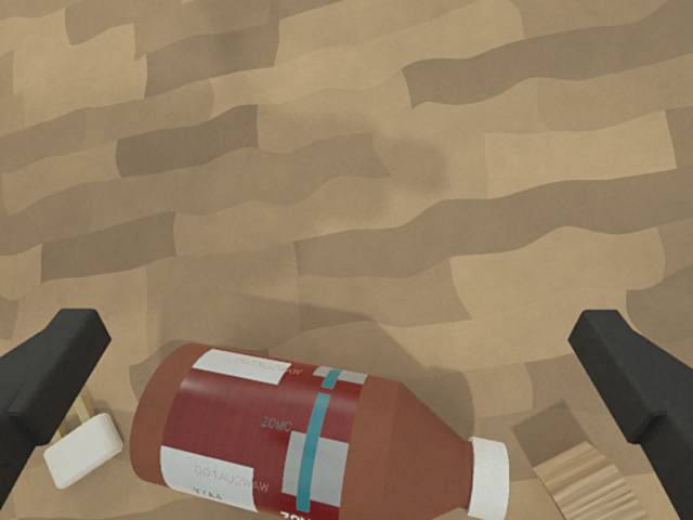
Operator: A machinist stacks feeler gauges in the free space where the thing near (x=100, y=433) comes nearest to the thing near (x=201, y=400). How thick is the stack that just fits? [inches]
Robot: 1.9
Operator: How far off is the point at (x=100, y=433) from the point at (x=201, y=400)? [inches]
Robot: 4.2
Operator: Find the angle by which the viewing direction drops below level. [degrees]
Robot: 77
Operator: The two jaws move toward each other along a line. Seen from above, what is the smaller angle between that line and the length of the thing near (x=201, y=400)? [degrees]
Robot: 8
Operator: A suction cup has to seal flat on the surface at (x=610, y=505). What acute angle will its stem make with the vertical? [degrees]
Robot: 0
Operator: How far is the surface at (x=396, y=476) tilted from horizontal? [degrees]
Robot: 33
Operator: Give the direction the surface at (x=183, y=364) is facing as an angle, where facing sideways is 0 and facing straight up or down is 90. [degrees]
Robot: 36
